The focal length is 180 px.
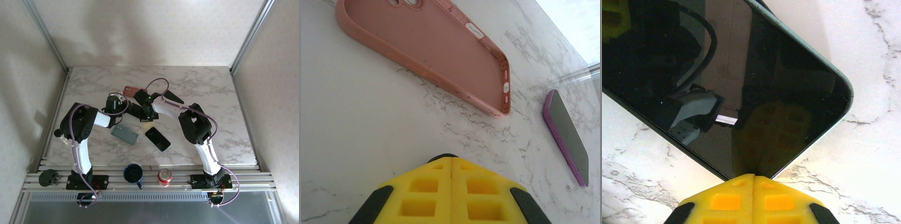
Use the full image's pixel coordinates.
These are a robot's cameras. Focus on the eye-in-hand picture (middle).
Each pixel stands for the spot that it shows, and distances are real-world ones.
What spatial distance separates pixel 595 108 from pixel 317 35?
65.7 centimetres

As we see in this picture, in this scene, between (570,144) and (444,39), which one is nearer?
(444,39)

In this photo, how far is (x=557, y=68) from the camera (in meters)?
0.357

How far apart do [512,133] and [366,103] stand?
140mm

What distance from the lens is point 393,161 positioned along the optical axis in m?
0.096

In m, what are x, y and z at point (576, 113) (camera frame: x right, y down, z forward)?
(0.256, 0.005, 0.367)

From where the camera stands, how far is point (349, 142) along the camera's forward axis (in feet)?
0.276

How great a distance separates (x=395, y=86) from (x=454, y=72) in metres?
0.052

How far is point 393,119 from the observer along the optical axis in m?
0.102

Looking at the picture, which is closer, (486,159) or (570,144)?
(486,159)

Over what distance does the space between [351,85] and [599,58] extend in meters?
0.776

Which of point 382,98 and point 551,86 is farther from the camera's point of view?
point 551,86

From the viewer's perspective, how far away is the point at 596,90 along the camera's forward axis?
64.0 centimetres

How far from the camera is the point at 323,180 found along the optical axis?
7.4 centimetres

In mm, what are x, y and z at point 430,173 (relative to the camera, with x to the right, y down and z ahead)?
(-8, 25, 74)

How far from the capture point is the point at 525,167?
18.2 centimetres

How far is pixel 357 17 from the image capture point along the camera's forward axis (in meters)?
0.100
